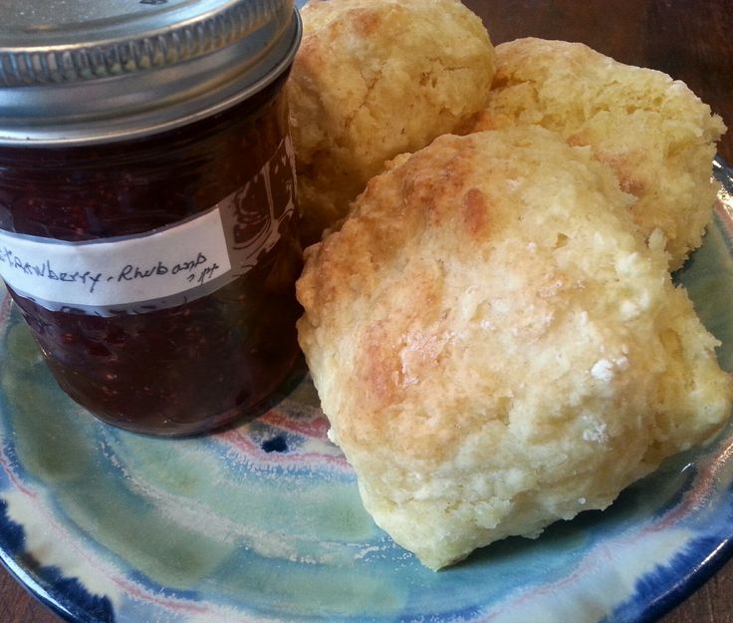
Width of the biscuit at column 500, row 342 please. That'd be about 2.9 in.
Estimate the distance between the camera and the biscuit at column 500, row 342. Its depth is about 8.5 in.
